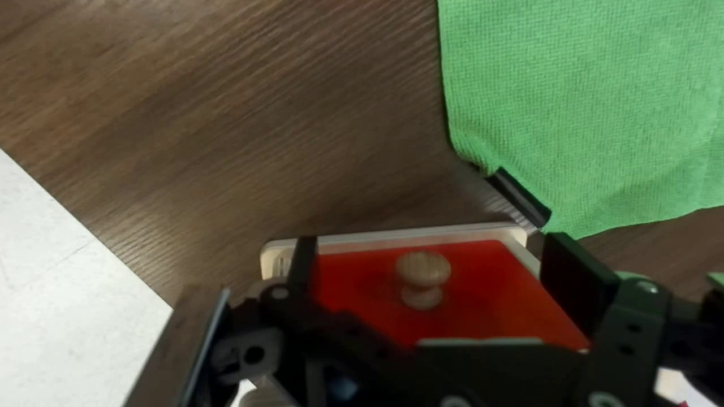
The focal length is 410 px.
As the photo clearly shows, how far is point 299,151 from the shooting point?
21.6 cm

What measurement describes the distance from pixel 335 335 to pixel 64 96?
186 mm

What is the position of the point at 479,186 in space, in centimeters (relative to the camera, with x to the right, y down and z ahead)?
(6.6, -1.0, 23.4)

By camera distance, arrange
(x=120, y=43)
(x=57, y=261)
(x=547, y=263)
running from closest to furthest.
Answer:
(x=547, y=263) → (x=120, y=43) → (x=57, y=261)

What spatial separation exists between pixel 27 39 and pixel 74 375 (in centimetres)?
126.6

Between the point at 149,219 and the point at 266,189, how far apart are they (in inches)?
2.56

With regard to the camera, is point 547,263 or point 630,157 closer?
point 547,263

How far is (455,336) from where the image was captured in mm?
154

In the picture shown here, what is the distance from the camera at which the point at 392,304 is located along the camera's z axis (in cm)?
17.4

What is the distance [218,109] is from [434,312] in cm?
13.9

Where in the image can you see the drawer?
(486, 299)

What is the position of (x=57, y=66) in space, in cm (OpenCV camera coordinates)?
(-13.8, -6.2, 18.8)

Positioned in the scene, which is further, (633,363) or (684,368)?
(684,368)

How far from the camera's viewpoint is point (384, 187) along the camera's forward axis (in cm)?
22.9

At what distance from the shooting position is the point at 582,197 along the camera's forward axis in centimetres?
23.3

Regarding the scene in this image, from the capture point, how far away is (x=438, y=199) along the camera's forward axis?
0.772 ft

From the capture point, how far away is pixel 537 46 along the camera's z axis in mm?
199

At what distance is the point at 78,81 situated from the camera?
19.1cm

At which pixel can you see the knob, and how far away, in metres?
(422, 271), 0.170 metres
